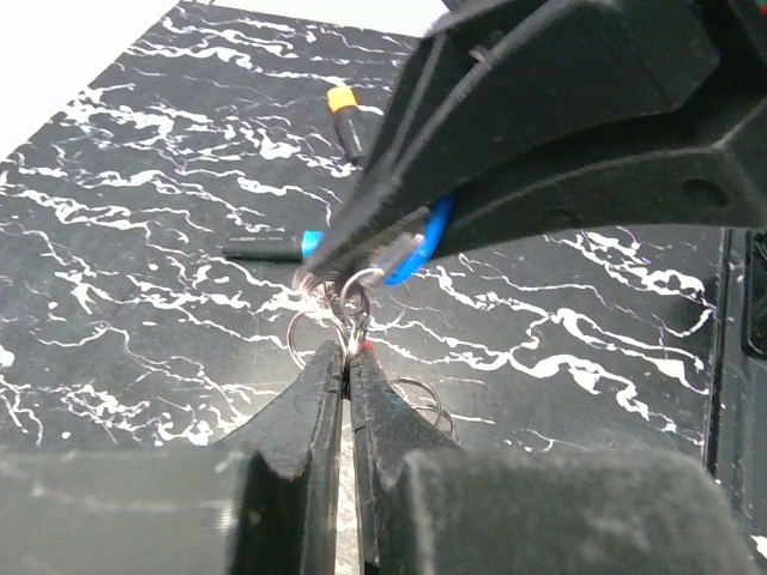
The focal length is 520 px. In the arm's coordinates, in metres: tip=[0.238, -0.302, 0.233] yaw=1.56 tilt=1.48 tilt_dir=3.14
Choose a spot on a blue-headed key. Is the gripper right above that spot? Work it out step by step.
Blue-headed key: at (422, 244)
Where the gripper would land: (376, 514)
Error right in the image ≈ 0.023 m
Error up in the image ≈ 0.016 m
Image right, in the arm's axes = (cos(yaw), sin(yaw)) = (cos(1.56), sin(1.56)) = (0.011, 1.000)
Image up, in the arm's axes = (-sin(yaw), cos(yaw)) = (-1.000, 0.011)
Move = error right × image right + error up × image up = 0.023 × (0.011, 1.000) + 0.016 × (-1.000, 0.011) = (-0.016, 0.023) m
Goal = tip + move = (0.238, -0.302) + (-0.016, 0.023) = (0.222, -0.279) m
Length of the move = √((-0.016)² + 0.023²) = 0.028 m
Lined up (within 0.02 m)? 0.028 ≥ 0.02, so no
